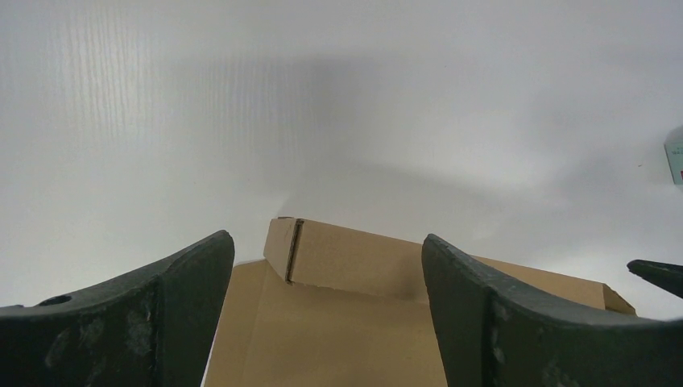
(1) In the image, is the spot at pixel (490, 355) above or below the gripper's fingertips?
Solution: below
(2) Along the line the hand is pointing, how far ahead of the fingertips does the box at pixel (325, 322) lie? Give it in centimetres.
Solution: 2.4 cm
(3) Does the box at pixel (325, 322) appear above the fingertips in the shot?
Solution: no
